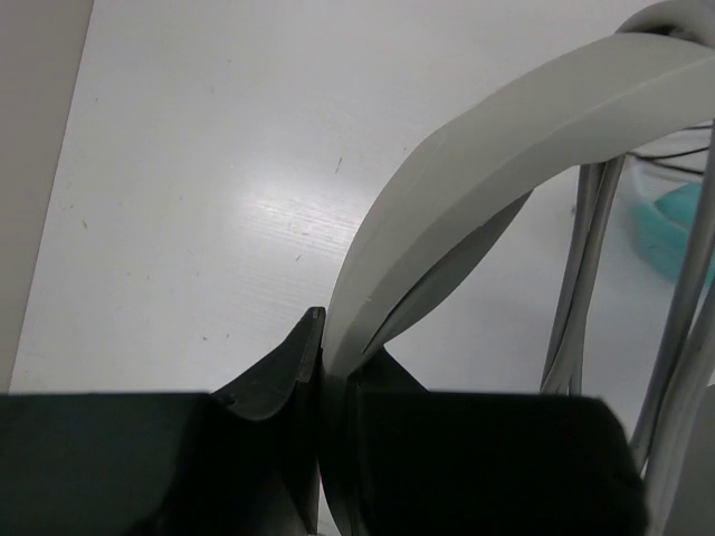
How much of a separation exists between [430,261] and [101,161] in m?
0.500

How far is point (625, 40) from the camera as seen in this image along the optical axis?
0.074 meters

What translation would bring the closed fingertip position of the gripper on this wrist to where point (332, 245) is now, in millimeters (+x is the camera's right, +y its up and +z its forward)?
(-19, 44, 291)

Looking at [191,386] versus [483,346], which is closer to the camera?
[483,346]

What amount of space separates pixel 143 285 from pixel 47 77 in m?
0.228

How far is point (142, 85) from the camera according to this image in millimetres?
459

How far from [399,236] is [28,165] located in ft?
1.679

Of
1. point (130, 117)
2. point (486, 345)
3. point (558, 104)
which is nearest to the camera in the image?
point (558, 104)

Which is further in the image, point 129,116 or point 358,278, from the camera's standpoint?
point 129,116

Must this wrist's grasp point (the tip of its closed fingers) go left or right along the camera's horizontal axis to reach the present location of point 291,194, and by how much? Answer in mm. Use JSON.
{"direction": "left", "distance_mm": 61}

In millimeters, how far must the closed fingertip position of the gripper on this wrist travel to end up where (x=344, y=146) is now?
317

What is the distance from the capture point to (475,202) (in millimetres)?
74

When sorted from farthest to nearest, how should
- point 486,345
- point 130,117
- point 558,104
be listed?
point 130,117 → point 486,345 → point 558,104

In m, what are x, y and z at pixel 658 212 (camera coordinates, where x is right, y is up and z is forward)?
(0.244, 0.048, 0.352)

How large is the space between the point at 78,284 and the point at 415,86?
41.5 cm

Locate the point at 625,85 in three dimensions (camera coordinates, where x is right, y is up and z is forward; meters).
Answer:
(0.040, 0.028, 0.065)

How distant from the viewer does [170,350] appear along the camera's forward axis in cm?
47.0

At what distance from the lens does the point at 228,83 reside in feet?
1.463

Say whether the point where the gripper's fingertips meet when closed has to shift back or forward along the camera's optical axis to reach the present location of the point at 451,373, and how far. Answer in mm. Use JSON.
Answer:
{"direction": "forward", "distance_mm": 282}

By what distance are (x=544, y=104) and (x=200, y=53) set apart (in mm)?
467

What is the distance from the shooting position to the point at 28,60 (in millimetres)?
416

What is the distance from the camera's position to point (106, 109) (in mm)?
465

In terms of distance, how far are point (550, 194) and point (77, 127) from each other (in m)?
0.495

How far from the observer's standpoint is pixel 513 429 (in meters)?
0.032

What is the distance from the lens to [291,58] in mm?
436

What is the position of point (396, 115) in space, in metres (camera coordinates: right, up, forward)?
(0.037, 0.152, 0.425)

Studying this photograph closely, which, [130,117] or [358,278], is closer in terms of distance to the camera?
[358,278]
